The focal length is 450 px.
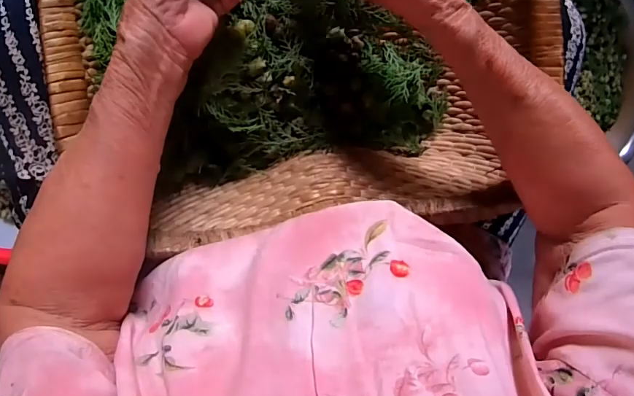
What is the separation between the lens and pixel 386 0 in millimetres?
269

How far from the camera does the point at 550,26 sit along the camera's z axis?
307 mm

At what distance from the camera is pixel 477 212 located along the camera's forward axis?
33.6 cm

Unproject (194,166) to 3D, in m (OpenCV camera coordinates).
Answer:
(-0.107, -0.026, 0.381)

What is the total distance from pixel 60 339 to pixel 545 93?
335 mm

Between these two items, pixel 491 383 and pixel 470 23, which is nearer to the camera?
pixel 491 383

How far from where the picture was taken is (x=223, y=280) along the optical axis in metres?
0.289

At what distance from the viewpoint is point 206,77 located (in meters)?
0.334

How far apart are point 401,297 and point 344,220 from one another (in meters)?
0.070

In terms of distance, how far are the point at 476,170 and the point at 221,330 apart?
0.886 ft

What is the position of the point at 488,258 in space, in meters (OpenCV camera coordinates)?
(0.165, 0.062, 0.407)

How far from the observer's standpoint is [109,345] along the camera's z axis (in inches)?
10.01

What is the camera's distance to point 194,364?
0.228 metres

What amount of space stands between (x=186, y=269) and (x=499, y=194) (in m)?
0.244

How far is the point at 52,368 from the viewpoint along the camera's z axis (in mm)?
202

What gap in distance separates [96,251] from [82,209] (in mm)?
27

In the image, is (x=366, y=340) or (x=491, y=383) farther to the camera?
(x=366, y=340)

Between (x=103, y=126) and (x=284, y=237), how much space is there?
0.137 meters

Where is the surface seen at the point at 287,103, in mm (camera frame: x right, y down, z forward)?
(-25, -80, 376)

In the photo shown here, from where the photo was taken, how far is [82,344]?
0.230m
